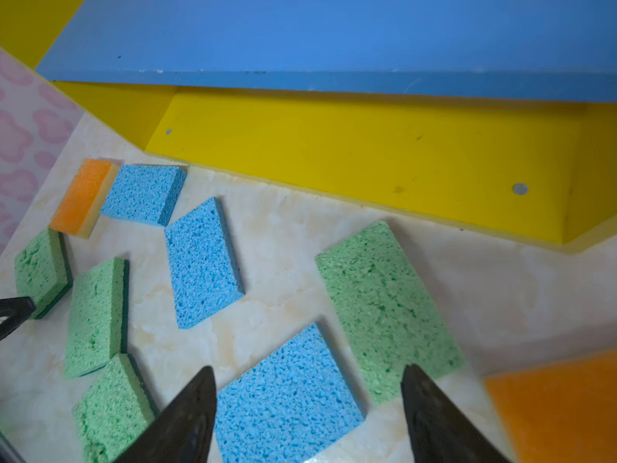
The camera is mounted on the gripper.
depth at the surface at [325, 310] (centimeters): 23.3
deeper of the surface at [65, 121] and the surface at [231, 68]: surface at [65, 121]
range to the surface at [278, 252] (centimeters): 26.8
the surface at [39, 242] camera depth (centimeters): 38.4
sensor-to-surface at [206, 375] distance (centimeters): 8.7
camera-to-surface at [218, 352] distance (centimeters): 25.4
